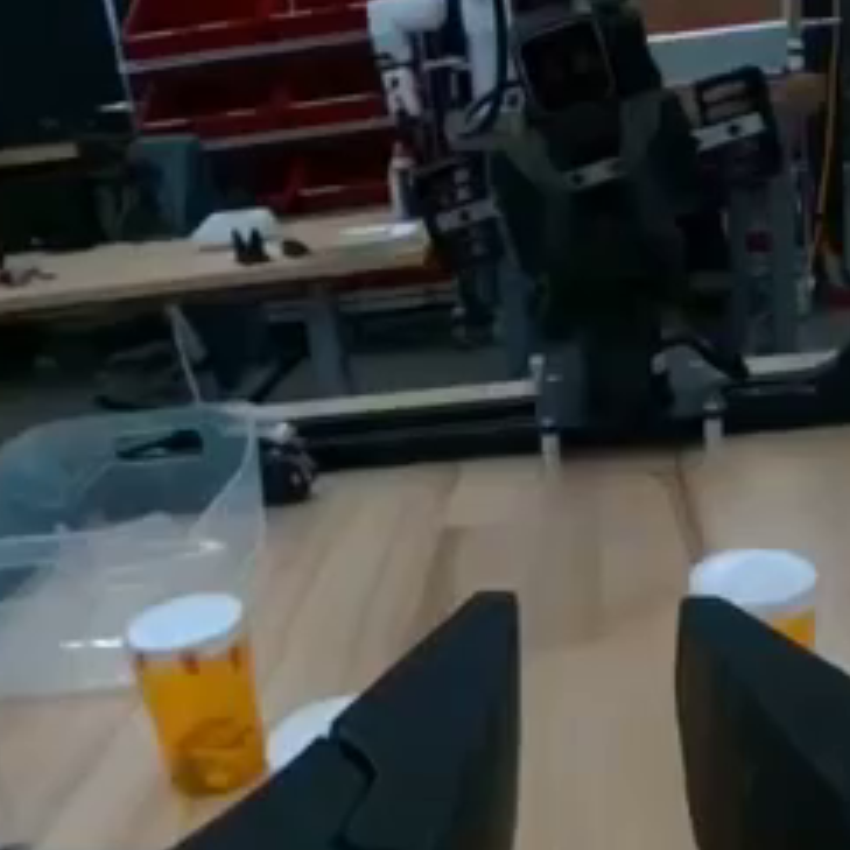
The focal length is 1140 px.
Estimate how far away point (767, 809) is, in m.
0.079
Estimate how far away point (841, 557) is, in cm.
57.5
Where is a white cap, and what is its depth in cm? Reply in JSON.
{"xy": [194, 624], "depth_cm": 42.3}
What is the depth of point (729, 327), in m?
0.821
